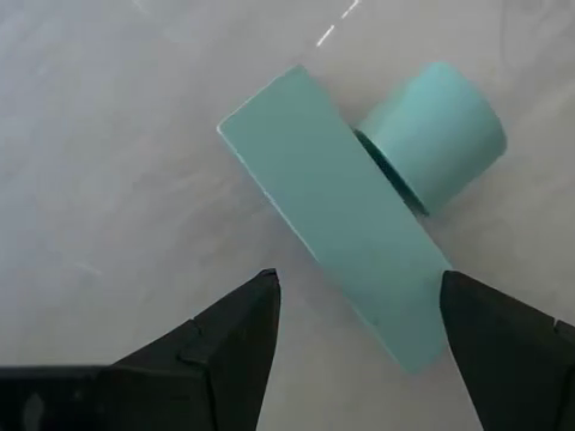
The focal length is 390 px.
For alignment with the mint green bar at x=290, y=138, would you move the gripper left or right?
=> left
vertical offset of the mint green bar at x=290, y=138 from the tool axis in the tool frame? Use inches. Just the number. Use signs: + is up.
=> 1.6
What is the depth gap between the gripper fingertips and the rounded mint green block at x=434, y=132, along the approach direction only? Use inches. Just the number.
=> 0.3
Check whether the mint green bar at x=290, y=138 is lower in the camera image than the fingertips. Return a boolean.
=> False
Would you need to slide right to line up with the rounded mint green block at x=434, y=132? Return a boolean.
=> True
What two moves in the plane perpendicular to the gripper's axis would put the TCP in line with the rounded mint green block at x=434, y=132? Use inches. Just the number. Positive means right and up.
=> (0.7, 1.7)
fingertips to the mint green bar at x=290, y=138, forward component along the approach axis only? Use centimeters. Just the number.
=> 0.6
